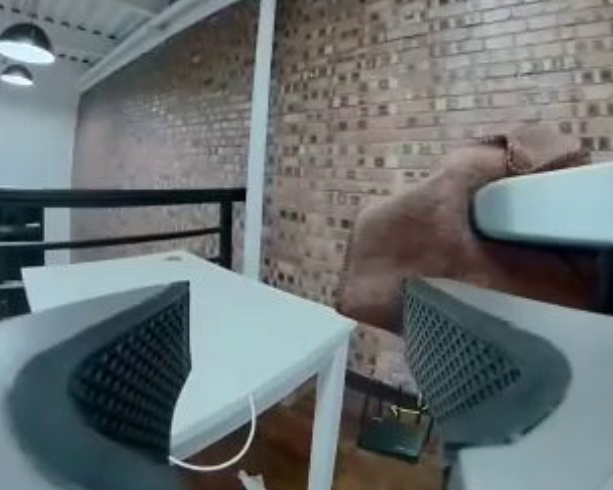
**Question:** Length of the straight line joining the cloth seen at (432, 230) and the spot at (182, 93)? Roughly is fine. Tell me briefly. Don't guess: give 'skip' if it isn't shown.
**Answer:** Estimated: 2.7 m.

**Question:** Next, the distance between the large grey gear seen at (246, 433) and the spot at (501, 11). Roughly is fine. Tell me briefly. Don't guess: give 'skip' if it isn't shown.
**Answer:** skip

